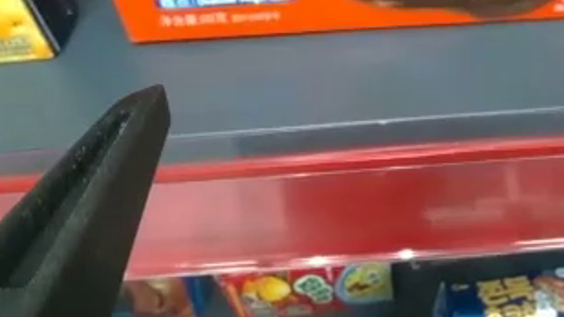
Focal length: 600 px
Question: Is the camera closer to the spot at (383, 158) than to the spot at (123, 189)? True or false?
Answer: false

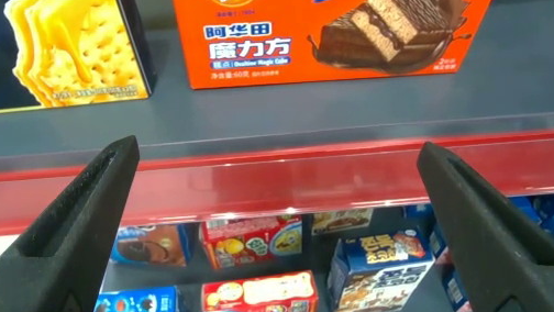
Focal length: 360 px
Question: Is the camera closer to the spot at (486, 225) than to the spot at (147, 71)? True or false?
Answer: true

